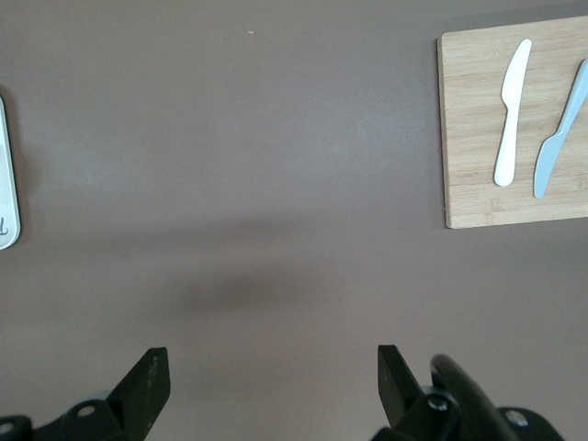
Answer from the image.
In gripper coordinates, the vertical delta from the gripper's pointing axis to the board at <474, 138> is 5.1 inches up.
The board at <474, 138> sits 17.1 inches from the camera.
